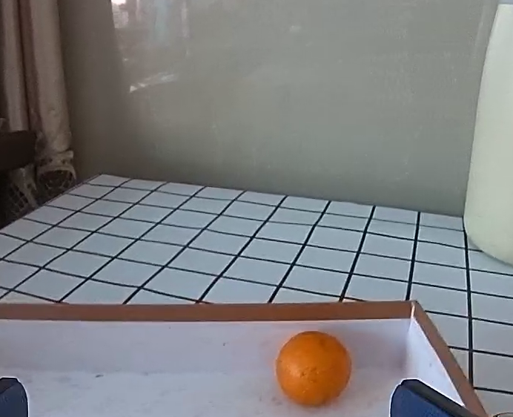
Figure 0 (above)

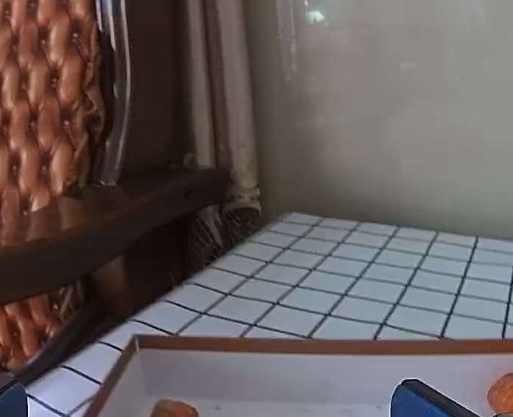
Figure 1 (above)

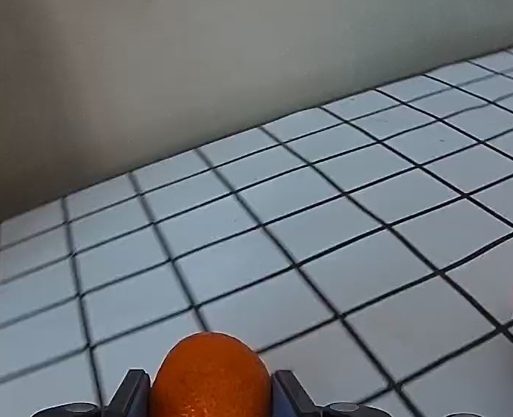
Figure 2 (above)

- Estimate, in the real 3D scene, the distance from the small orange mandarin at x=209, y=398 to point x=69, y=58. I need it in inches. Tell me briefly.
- They're about 11.4 inches apart.
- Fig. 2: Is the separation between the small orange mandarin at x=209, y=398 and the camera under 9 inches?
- yes
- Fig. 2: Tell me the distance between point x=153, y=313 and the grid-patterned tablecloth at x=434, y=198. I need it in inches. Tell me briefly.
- The distance is about 5.8 inches.
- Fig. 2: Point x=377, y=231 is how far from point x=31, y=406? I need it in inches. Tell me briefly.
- roughly 6.7 inches
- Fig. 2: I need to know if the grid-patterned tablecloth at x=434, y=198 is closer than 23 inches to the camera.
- yes
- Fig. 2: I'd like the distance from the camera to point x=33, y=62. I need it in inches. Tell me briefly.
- Point x=33, y=62 sits about 13.6 inches away.
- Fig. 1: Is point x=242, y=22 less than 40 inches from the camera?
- yes
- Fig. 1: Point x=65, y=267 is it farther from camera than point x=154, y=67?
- no
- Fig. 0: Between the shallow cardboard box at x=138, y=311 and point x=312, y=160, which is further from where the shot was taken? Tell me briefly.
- Point x=312, y=160 is deeper.
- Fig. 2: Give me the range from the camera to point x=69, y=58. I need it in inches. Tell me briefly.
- Approximately 13.9 inches.
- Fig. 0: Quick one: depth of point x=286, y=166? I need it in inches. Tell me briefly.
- About 25.0 inches.
